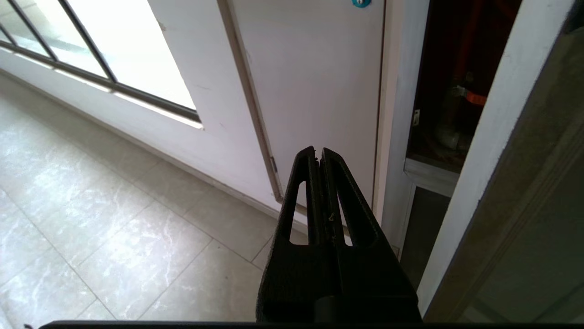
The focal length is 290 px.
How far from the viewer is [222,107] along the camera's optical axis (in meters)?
1.323

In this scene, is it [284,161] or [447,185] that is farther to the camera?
[284,161]

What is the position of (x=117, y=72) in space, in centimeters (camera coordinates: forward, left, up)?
(199.5, 120.1, 62.4)

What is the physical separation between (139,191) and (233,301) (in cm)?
115.4

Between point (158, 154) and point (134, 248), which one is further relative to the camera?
point (158, 154)

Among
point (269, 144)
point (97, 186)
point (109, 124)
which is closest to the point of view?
point (269, 144)

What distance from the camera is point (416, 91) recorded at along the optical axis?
20.99 inches

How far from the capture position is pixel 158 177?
2.177 m

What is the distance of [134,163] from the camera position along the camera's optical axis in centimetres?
234.1

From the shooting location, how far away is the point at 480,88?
0.559 metres

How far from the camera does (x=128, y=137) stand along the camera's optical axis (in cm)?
250.3

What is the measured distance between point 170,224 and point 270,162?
34.27 inches

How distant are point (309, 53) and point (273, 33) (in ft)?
0.439

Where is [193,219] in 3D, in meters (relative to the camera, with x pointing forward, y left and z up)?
(1.849, 0.634, -0.341)

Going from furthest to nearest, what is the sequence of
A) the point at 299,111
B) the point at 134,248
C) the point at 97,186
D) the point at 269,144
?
the point at 97,186 > the point at 134,248 > the point at 269,144 > the point at 299,111

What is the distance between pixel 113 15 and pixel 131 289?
4.745 ft

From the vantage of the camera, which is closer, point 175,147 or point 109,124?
point 175,147

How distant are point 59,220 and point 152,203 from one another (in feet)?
2.237

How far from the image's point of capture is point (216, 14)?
3.186ft

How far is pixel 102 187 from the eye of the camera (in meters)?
2.201

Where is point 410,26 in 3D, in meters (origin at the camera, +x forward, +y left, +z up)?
(0.465, -0.182, 0.217)

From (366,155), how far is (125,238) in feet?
5.280

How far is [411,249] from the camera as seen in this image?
34.02 inches
